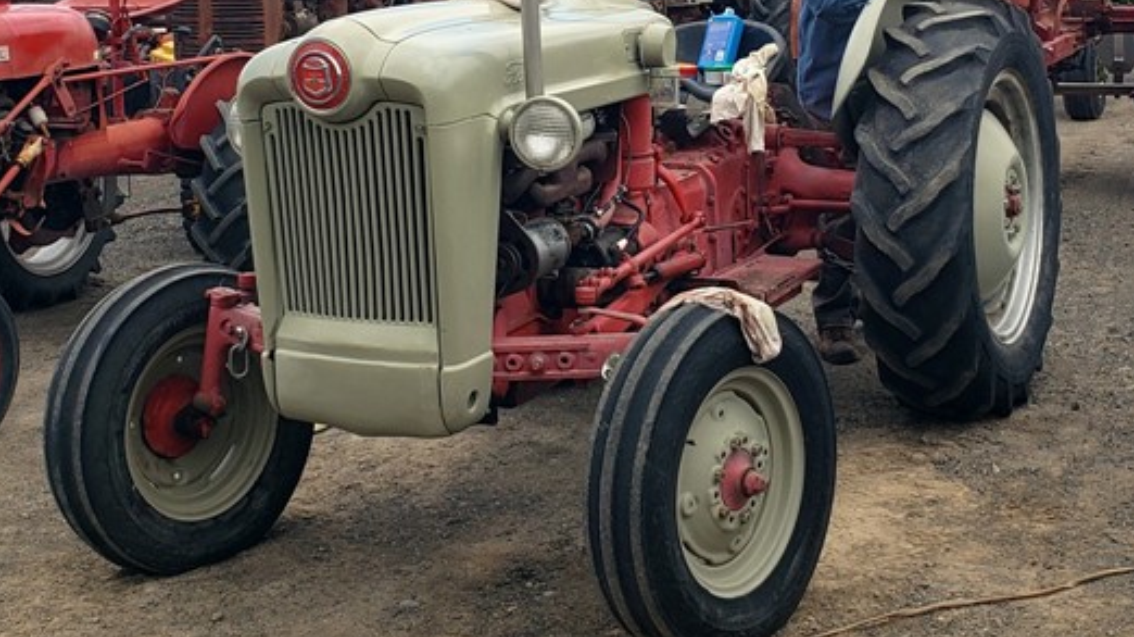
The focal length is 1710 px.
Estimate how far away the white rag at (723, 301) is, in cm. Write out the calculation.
Edges: (673, 296), (781, 351)
Actual span ≈ 26.8 cm
Span in the image = √((781 − 673)² + (351 − 296)²) = 121 px
Distance = focal length × actual span / span in the image = 1710 × 26.8 / 121 = 378.7 cm
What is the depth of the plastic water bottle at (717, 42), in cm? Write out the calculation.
Edges: (727, 9), (710, 83)
Actual span ≈ 23.6 cm
Span in the image = √((727 − 710)² + (83 − 9)²) = 76 px
Distance = focal length × actual span / span in the image = 1710 × 23.6 / 76 = 531.0 cm
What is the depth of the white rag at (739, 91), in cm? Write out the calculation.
Edges: (767, 44), (759, 152)
Actual span ≈ 31.9 cm
Span in the image = √((767 − 759)² + (152 − 44)²) = 108 px
Distance = focal length × actual span / span in the image = 1710 × 31.9 / 108 = 505.1 cm
